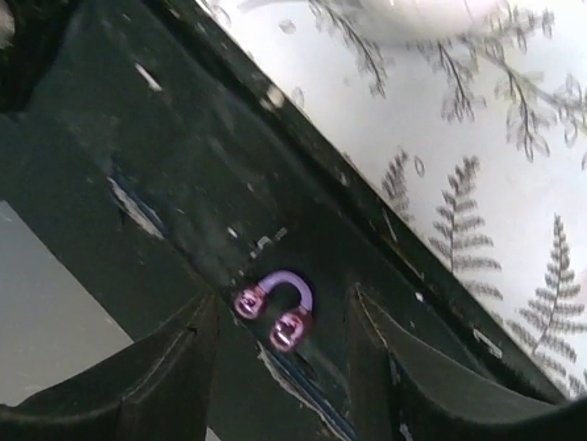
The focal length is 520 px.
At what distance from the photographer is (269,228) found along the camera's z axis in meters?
0.187

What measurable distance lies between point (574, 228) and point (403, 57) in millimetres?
67

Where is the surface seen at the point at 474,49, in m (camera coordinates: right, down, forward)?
(0.048, -0.046, 0.140)

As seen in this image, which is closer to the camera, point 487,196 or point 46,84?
point 487,196

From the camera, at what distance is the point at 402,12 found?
0.125 meters

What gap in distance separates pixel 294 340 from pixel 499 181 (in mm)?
92

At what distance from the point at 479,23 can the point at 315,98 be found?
51 millimetres

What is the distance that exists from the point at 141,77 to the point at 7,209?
0.105 m

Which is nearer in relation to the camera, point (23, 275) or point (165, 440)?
point (165, 440)

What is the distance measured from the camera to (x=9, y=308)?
0.866 feet

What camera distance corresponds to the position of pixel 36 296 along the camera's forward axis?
0.252 metres

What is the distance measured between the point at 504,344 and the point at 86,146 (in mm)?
172

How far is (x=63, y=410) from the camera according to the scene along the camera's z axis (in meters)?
0.066

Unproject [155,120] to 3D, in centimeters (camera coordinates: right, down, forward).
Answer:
(-5.1, -3.7, 19.3)

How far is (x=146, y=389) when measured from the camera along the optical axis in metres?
0.079

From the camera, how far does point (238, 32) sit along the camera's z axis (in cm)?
16.5

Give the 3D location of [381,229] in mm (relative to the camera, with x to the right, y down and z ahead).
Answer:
(29, 3, 170)

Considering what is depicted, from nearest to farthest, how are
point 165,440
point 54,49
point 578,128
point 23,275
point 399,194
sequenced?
point 165,440, point 578,128, point 399,194, point 54,49, point 23,275

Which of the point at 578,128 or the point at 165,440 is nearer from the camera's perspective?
the point at 165,440

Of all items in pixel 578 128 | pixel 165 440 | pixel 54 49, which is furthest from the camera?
pixel 54 49

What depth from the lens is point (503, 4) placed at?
13.4cm

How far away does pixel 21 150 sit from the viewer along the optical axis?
22.3cm

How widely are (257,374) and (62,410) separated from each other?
0.482 ft
